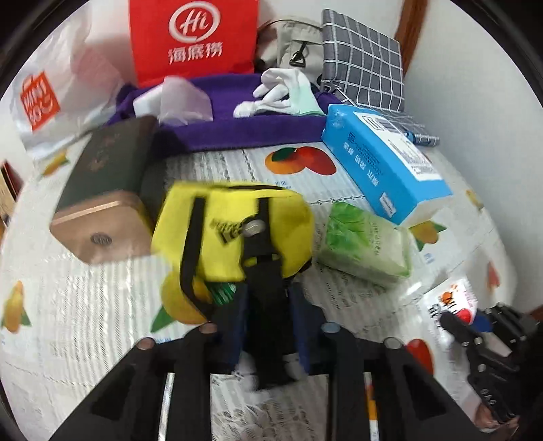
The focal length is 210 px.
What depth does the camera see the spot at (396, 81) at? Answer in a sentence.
The spot at (396, 81) lies at roughly 0.332 m from the camera.

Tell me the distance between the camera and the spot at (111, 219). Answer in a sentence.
Seen from the camera, the spot at (111, 219) lies at a depth of 0.103 m.

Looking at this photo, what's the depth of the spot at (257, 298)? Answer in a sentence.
From the lens, the spot at (257, 298) is about 0.114 m away.

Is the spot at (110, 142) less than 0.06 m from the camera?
no

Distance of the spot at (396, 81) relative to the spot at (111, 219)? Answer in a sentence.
Measured point to point, the spot at (111, 219) and the spot at (396, 81) are 0.601 m apart.

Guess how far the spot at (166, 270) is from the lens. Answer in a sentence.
The distance between the lens and the spot at (166, 270) is 0.141 m.

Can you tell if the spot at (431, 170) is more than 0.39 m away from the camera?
no

